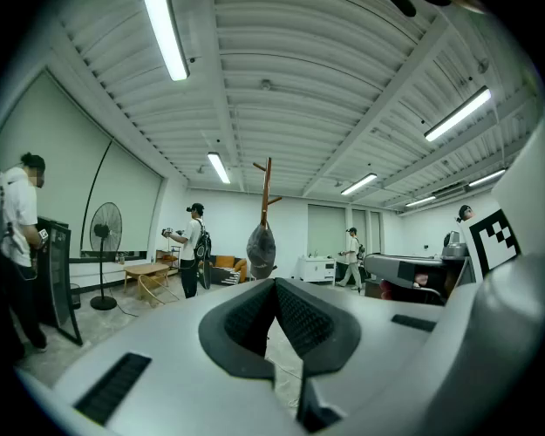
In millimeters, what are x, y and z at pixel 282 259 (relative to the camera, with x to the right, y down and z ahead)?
(366, 1606, 4956)

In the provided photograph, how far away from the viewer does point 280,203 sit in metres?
5.343

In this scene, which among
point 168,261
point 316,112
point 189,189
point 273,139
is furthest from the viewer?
point 189,189

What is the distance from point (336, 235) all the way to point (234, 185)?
485.3 cm

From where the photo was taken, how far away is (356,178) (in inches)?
156.27

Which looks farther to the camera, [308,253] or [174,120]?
[308,253]

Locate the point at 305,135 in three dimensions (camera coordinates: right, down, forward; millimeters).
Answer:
(713, -1790, 2516)

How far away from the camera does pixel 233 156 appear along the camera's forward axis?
3.089m

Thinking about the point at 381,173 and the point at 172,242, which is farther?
the point at 172,242

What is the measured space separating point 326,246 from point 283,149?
165.58 inches

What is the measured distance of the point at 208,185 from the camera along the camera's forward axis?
202.45 inches

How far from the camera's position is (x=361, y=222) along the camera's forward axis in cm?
571.2

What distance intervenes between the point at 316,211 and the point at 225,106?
16.102 ft

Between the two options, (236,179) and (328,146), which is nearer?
(328,146)

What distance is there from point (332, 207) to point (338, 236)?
4.463 feet

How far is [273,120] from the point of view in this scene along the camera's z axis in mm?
2191

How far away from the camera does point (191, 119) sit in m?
2.061

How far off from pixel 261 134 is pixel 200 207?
1.991 metres

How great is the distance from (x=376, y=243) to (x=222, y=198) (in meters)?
7.691

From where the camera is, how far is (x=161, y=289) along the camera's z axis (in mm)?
2620

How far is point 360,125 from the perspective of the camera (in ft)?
6.144

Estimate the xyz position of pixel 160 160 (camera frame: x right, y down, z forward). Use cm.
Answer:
(-355.2, -177.2, 321.5)

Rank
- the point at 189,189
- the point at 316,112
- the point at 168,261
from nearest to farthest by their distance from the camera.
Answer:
the point at 316,112 < the point at 168,261 < the point at 189,189
